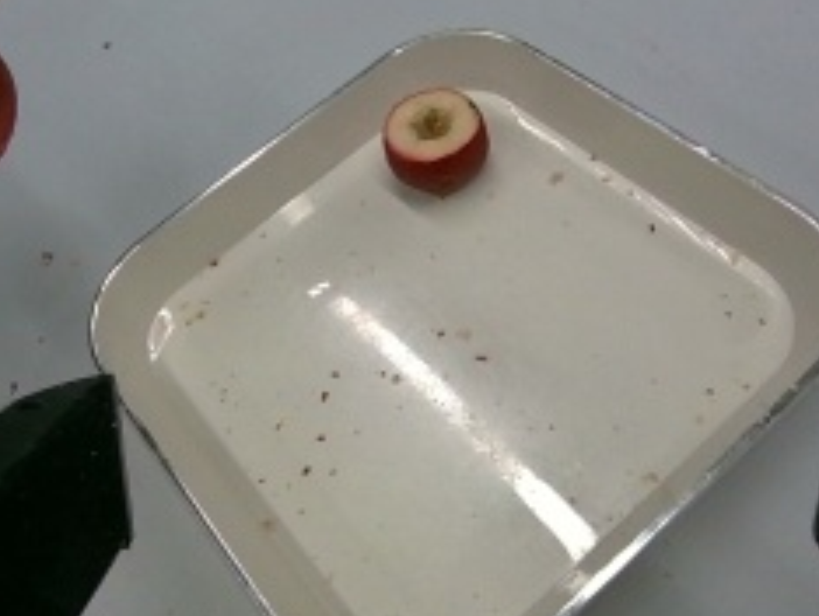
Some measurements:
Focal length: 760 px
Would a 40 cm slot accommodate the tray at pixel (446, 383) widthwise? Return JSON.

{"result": true}

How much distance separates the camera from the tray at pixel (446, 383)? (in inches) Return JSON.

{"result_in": 7.5}

